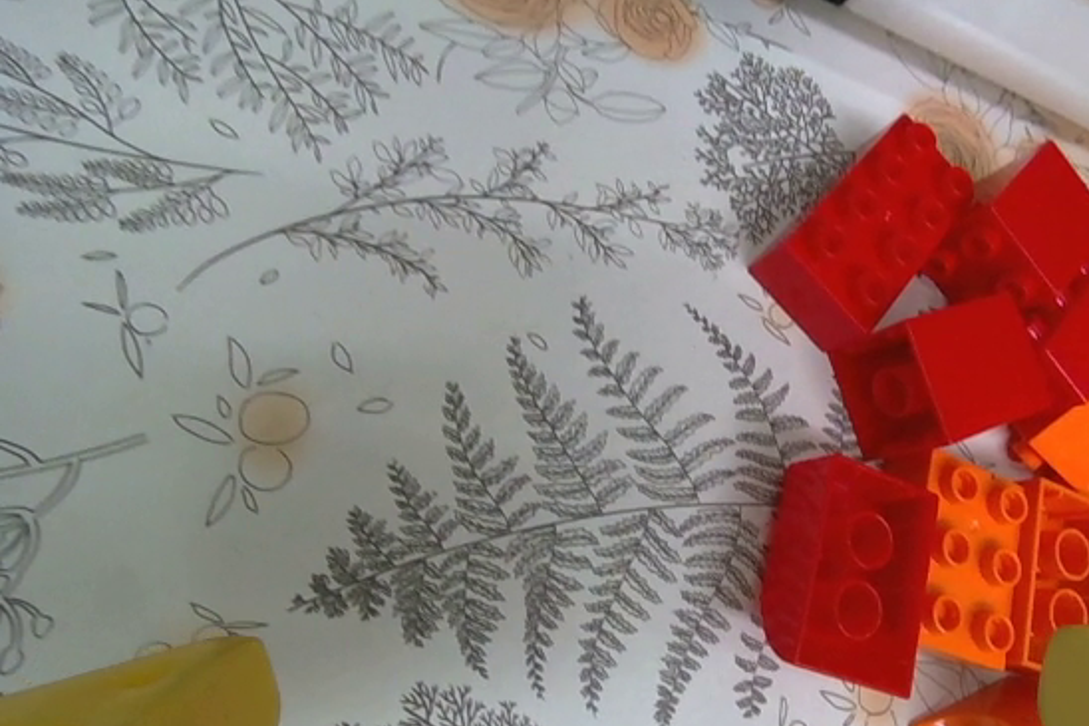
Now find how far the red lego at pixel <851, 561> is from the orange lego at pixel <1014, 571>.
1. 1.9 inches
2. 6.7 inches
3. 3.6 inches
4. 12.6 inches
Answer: 1
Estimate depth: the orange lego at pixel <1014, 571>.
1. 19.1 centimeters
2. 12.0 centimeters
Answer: 1
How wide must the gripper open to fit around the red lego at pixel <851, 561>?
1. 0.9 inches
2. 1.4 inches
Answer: 2
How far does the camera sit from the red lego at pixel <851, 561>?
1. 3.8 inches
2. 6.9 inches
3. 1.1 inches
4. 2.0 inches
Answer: 2
